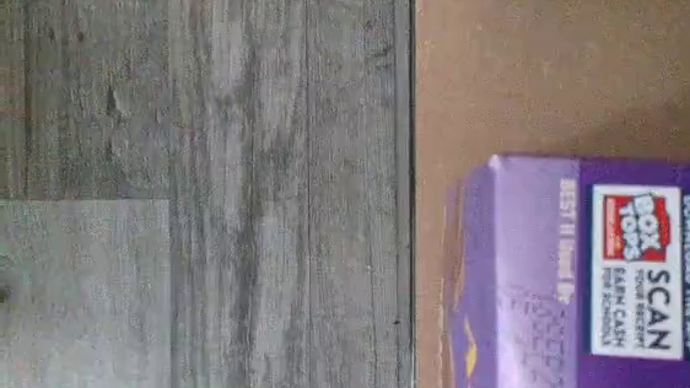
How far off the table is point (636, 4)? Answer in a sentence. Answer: It's 0.0 inches up.
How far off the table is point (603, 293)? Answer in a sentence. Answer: Its height is 7.9 inches.
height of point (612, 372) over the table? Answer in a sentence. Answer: Its height is 8.0 inches.
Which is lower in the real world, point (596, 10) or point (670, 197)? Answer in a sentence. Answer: It's point (596, 10).
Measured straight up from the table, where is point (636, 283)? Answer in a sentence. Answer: Its height is 7.9 inches.
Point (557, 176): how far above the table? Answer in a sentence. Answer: It's 7.8 inches up.
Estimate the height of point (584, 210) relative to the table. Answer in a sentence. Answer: Its height is 7.9 inches.
